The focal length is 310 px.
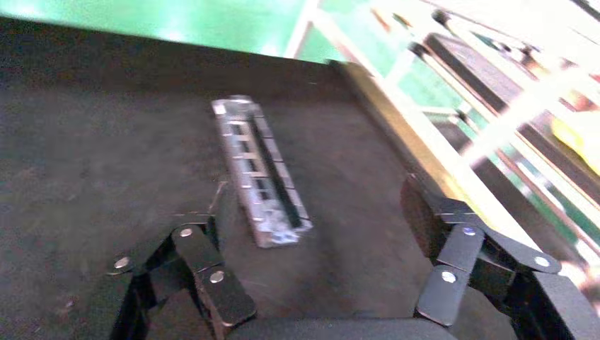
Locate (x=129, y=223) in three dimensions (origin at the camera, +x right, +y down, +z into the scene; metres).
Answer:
(-0.097, 0.028, 0.172)

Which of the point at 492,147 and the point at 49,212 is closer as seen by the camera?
the point at 49,212

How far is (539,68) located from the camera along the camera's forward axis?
1294 mm

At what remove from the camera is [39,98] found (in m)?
0.197

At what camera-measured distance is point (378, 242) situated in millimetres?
249

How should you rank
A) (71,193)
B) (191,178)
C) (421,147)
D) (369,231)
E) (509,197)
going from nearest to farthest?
1. (71,193)
2. (191,178)
3. (369,231)
4. (421,147)
5. (509,197)

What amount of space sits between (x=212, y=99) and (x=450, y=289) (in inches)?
9.61

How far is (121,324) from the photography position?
0.260 feet

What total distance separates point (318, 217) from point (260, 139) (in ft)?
0.263

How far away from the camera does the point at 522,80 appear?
2.625ft

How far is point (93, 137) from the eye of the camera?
0.198m

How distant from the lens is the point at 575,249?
1269 millimetres

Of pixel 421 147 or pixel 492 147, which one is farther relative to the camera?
pixel 492 147

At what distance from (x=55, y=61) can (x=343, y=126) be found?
25.6cm

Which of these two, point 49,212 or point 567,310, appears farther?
point 49,212

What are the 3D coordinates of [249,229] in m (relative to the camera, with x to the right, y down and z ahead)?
(-0.034, 0.037, 0.206)

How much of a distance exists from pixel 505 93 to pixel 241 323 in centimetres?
105.5

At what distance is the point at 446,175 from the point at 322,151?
16.1 cm

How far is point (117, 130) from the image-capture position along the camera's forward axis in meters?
0.209

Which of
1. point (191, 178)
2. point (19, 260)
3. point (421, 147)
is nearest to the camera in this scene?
point (19, 260)

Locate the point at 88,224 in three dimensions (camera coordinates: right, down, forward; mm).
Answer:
(-113, 27, 162)

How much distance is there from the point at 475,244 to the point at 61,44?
30.5 cm

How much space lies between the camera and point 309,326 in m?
0.072
